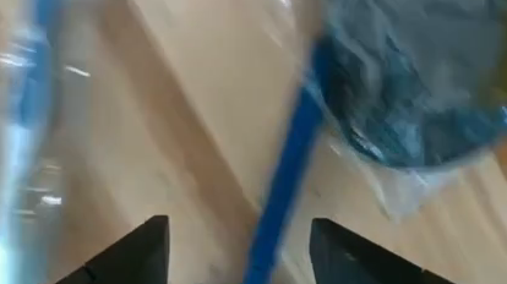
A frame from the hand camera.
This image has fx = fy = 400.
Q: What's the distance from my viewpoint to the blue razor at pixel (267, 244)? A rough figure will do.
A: The z-distance from the camera to the blue razor at pixel (267, 244) is 15 cm.
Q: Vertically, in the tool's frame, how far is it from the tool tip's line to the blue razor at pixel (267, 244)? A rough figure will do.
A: The up/down offset of the blue razor at pixel (267, 244) from the tool axis, in the gripper's own frame, is 2 cm down.
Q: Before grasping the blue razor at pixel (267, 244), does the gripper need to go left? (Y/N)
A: N
